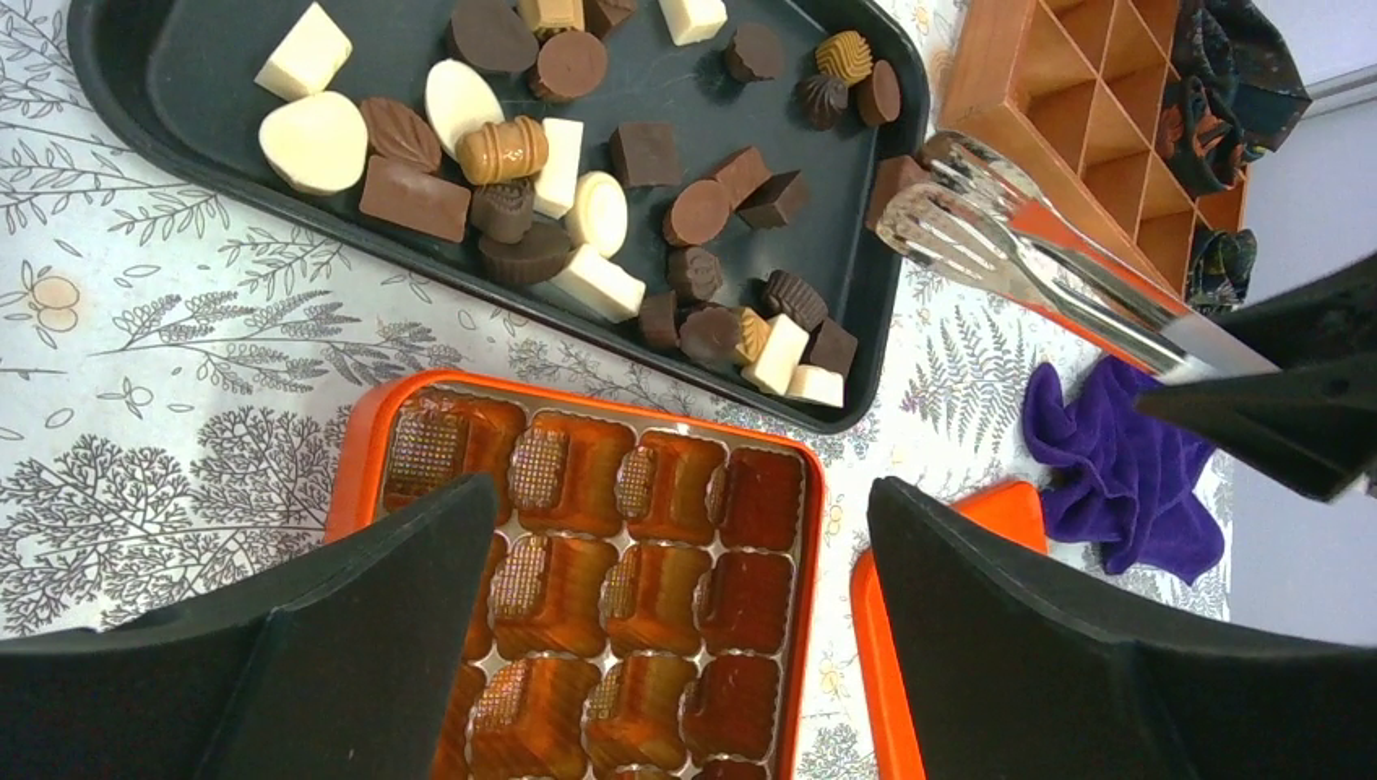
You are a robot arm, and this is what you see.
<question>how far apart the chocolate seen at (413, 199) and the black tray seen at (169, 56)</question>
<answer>I get 3.3 inches.</answer>
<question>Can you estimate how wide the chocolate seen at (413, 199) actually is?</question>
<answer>0.8 inches, roughly.</answer>
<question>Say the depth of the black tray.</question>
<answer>Maybe 8.8 inches.</answer>
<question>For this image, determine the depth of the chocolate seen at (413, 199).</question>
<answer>The depth is 9.7 inches.</answer>
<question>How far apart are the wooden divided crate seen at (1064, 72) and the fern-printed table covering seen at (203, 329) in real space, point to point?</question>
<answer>Looks like 20.7 inches.</answer>
